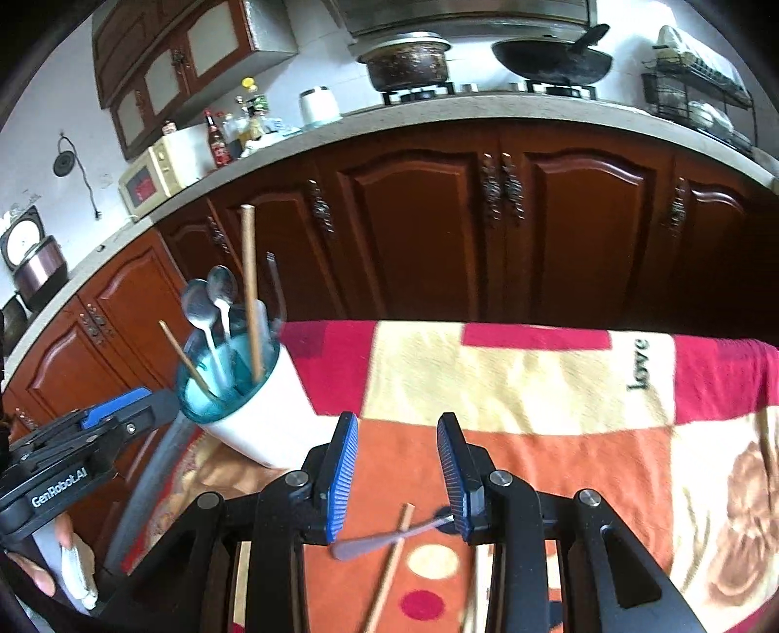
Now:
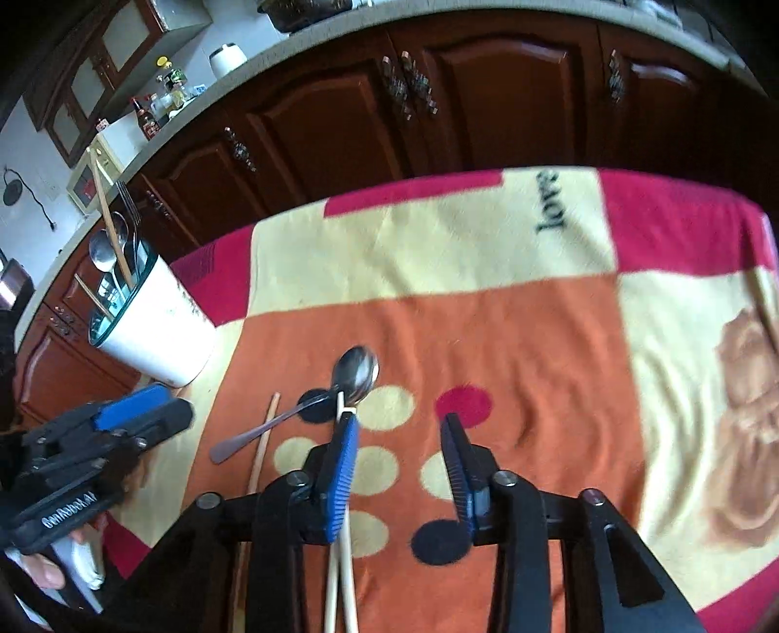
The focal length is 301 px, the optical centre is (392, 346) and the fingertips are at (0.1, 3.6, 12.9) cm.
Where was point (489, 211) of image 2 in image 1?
[597, 369]
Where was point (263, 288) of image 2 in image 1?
[385, 395]
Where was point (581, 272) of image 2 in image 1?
[651, 425]
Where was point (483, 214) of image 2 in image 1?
[592, 371]
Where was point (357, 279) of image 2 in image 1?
[487, 410]
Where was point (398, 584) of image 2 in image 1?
out of view
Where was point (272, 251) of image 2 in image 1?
[399, 360]
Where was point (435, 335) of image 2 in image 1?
[550, 470]
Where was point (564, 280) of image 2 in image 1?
[639, 431]
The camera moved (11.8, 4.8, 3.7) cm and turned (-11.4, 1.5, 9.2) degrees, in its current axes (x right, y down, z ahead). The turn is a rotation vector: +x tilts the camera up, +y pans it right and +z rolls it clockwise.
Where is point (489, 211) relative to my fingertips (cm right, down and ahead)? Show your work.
Match in image 1: (597, 369)
Lens distortion: too large to triangulate
Depth by eye ≈ 20.9 cm
Right of the camera ≈ 7.5 cm
Down from the camera ≈ -10.5 cm
From the fingertips = (right, down, depth) − fingertips = (7.5, -10.5, 20.9) − (0.1, 3.6, 12.9) = (7.4, -14.1, 8.0) cm
If I closed now, would that point be between the fingertips? no
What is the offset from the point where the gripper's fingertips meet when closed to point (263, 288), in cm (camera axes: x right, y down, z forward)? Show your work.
Match in image 1: (385, 395)
Lens distortion: too large to triangulate
Depth by eye ≈ 28.0 cm
Right of the camera ≈ -13.1 cm
Down from the camera ≈ -5.8 cm
From the fingertips = (right, down, depth) − fingertips = (-13.1, -5.8, 28.0) − (0.1, 3.6, 12.9) = (-13.2, -9.4, 15.1) cm
If I closed now, would that point be between the fingertips? no
